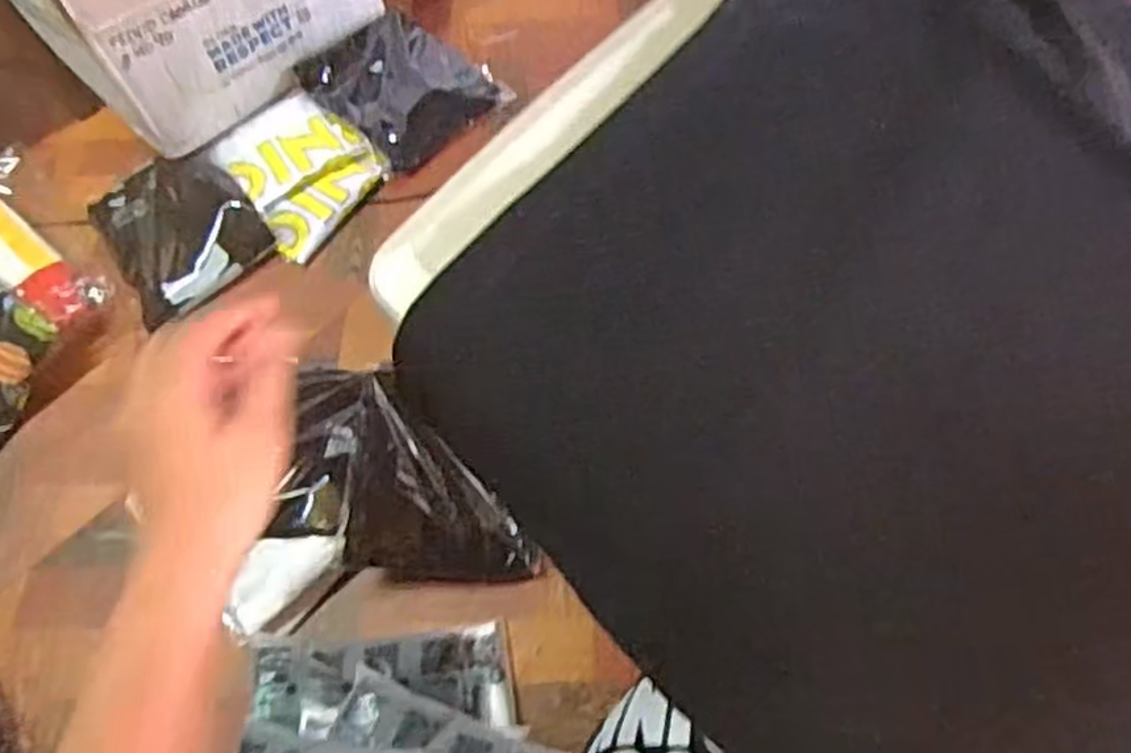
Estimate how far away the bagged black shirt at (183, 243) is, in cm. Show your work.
Edge pixels: (121, 278), (251, 200)
Real size ≈ 22.3 cm
Size in pixels = √((251 − 121)² + (278 − 200)²) = 152 px
Focal length ≈ 860 px
Depth = focal length × real size / size in pixels = 860 × 22.3 / 152 = 126.2 cm
